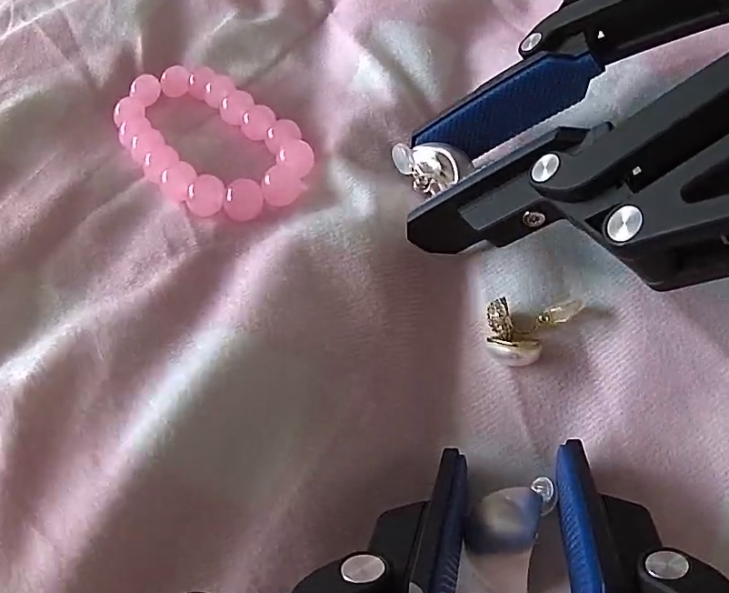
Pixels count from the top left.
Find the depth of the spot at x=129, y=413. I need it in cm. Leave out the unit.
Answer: 12.0
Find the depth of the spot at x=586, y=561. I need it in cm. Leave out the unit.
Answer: 7.4
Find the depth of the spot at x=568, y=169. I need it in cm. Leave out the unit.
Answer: 10.5
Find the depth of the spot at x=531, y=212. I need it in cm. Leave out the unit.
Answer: 11.7
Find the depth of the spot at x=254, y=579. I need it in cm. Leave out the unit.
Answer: 9.9
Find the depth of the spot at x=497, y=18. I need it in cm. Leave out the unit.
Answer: 19.8
